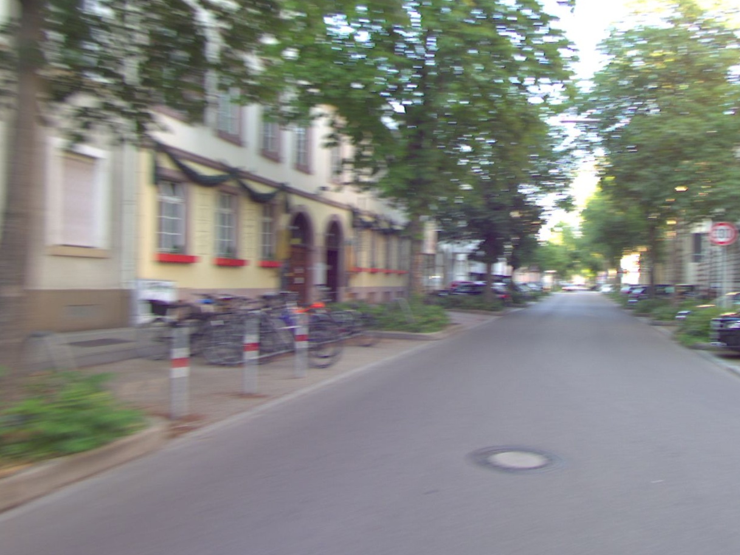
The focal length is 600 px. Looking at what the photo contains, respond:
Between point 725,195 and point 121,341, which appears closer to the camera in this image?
point 121,341

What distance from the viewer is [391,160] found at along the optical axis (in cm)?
1694

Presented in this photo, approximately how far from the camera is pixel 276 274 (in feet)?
69.9

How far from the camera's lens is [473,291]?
30093mm

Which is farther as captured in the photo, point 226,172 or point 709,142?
point 226,172

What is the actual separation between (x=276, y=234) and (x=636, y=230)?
28.5 meters

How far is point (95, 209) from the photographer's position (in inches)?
547

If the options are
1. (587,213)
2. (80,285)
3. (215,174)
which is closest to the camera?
(80,285)

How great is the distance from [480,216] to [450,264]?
2109cm

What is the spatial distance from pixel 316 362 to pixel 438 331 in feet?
20.7

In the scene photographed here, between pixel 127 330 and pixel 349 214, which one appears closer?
pixel 127 330

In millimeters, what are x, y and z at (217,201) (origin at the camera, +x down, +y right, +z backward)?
(-2161, -4461, -18455)

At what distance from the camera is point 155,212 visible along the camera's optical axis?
1553cm

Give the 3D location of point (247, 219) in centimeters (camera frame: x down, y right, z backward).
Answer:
(-175, -380, -1954)

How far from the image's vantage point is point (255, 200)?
20.0 m

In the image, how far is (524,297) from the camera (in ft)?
138

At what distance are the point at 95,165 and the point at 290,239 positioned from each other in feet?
31.0

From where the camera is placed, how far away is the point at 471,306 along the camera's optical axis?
28.5 metres

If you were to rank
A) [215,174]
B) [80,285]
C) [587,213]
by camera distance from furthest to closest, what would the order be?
[587,213] > [215,174] > [80,285]

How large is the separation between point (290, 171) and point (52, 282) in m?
10.8

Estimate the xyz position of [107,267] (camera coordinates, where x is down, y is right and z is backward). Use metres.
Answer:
(-0.22, -5.80, -14.14)

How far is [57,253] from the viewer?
1289 cm

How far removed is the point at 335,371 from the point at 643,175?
10.7m
